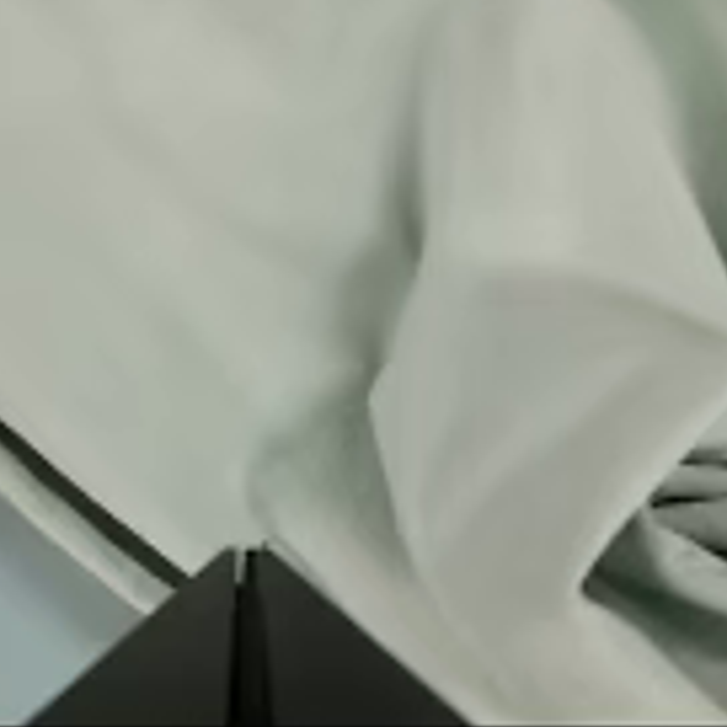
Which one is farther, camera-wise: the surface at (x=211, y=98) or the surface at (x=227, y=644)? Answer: The surface at (x=211, y=98)
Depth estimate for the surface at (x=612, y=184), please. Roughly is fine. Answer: 265 mm
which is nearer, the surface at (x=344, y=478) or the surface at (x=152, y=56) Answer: The surface at (x=152, y=56)
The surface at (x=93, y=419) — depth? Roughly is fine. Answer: 266 mm
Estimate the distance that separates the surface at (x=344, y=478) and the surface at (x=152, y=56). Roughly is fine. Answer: 103 mm
